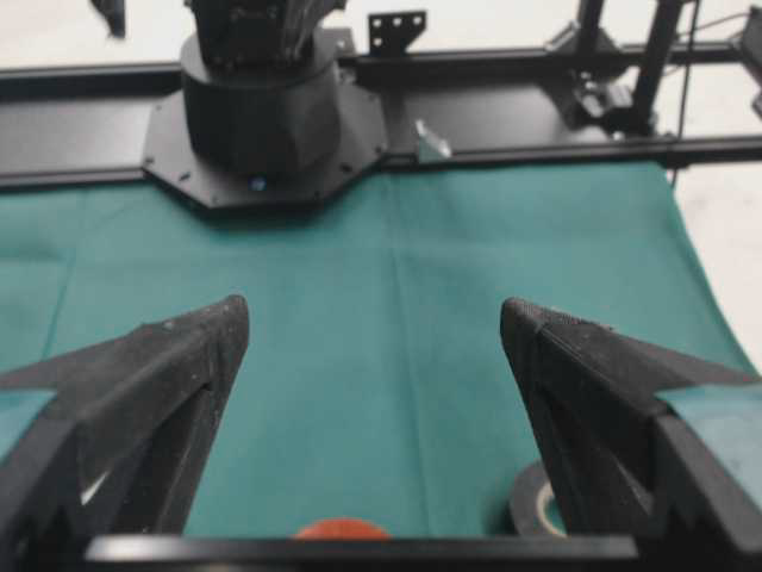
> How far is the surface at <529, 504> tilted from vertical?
88°
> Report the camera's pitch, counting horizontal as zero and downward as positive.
45°
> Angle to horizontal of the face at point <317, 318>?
0°
